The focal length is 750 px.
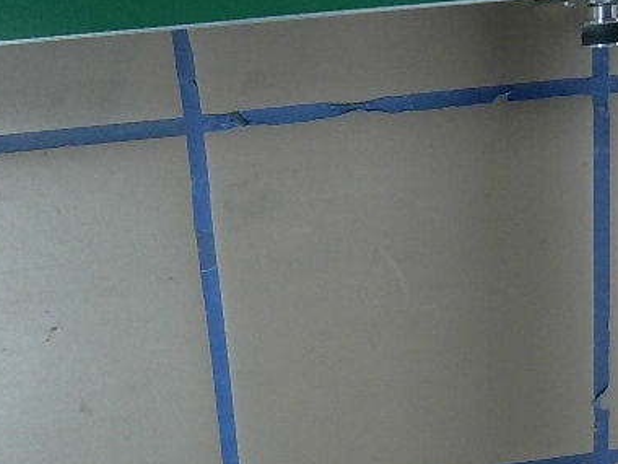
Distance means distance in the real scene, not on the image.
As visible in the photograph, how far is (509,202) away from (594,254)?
0.214ft

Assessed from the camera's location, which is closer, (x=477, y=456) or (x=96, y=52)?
(x=96, y=52)

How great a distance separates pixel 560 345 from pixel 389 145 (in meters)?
0.171

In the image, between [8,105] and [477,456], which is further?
[477,456]

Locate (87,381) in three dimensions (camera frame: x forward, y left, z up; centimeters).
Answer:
(45.3, 13.4, -9.0)

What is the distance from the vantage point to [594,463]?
0.502 meters

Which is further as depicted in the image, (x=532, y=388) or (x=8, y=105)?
(x=532, y=388)

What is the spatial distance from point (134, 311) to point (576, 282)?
27.3 centimetres

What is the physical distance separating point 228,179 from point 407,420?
191mm

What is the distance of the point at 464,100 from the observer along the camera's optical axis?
1.445ft

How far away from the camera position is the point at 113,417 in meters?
0.460

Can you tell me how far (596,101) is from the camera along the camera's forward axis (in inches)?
17.70

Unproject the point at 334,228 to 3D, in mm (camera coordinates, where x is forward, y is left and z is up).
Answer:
(449, -15, 2)

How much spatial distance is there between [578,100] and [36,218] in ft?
1.065

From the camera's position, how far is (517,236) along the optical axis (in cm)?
46.3

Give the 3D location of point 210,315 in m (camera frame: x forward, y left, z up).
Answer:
(0.452, 0.059, -0.050)

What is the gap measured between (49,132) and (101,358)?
0.450 feet

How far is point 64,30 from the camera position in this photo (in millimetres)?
342

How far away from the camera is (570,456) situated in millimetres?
499

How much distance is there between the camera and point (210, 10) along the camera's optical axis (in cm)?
34.7

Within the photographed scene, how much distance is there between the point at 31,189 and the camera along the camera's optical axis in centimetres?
42.5
